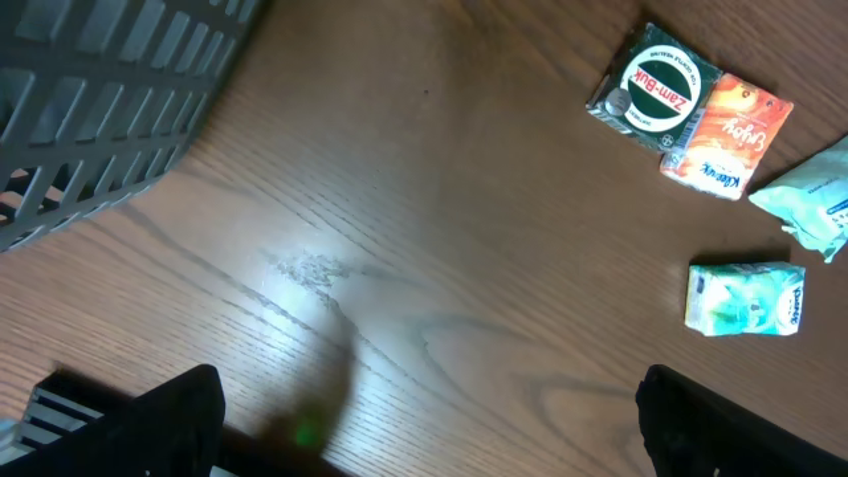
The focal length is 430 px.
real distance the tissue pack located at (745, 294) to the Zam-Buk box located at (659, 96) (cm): 16
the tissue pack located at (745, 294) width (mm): 53
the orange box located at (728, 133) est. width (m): 0.05
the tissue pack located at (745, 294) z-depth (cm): 32
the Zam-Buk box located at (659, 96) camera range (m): 0.29
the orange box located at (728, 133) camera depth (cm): 29
